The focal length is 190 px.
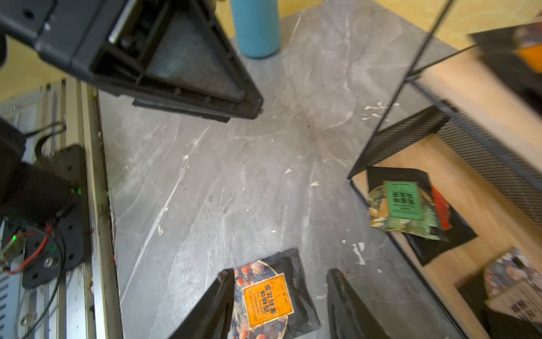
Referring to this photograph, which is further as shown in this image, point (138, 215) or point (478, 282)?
point (138, 215)

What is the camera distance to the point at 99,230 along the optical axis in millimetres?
258

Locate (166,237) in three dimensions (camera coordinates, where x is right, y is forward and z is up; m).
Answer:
(-0.147, 0.253, -0.083)

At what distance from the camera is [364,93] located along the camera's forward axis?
0.36m

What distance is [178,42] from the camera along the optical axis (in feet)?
0.29

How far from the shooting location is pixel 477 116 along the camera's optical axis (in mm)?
114

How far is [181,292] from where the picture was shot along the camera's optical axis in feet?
0.73

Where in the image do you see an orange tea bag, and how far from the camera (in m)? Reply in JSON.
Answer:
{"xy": [268, 300], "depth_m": 0.214}

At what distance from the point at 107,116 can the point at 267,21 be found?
1.158 ft

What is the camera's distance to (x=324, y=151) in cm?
30.5

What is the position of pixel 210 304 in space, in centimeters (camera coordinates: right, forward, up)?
(-2.5, 7.1, -4.7)

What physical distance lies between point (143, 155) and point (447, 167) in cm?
46.7

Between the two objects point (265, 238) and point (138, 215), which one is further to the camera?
point (138, 215)

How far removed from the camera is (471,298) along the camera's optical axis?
0.19 metres

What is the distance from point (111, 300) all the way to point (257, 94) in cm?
27.9

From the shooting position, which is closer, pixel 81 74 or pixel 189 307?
pixel 81 74

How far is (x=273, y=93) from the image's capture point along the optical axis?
1.222ft

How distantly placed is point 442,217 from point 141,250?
378mm
